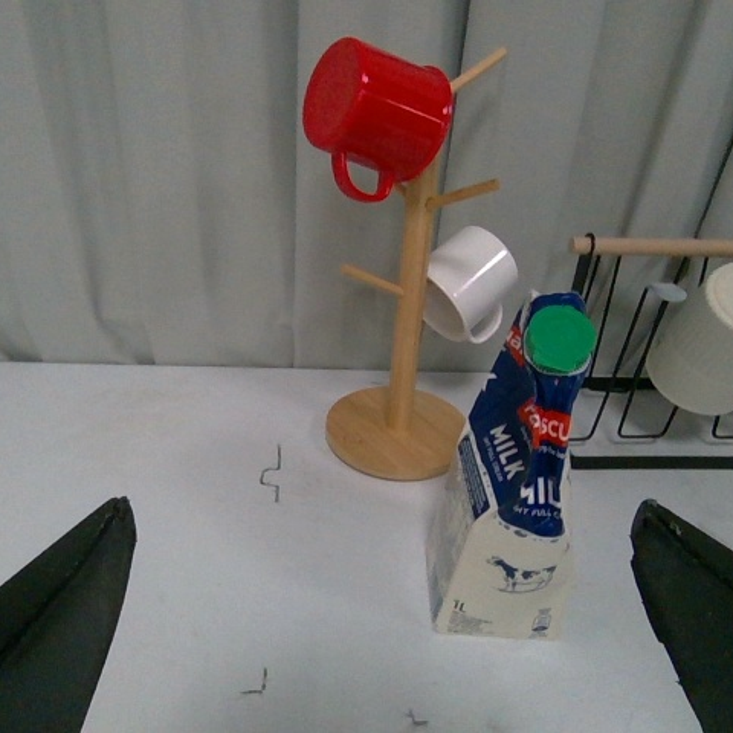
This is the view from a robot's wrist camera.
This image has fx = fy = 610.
Estimate from the photo: is the cup more than 23 inches from the gripper's fingertips in a straight line? Answer yes or no.

no

Which direction in the image should the wooden stand at x=396, y=431 move to be in line with the gripper? Say right or left.

left

Determine whether the gripper lies to the right or left of the milk carton at x=497, y=553 in image coordinates.

left

With respect to the wooden stand at x=396, y=431, what is the relative position of the green cap at x=558, y=339 along the camera's left/right, up/down and forward/back axes? [inches]

1.6 inches right, then 2.5 inches up, then 9.8 inches back

Quick question: up or down in the image to get the gripper away from the milk carton at x=497, y=553?

up

With the milk carton at x=497, y=553 as the destination, does the wooden stand at x=396, y=431 travel closer to the camera or farther from the camera?

closer

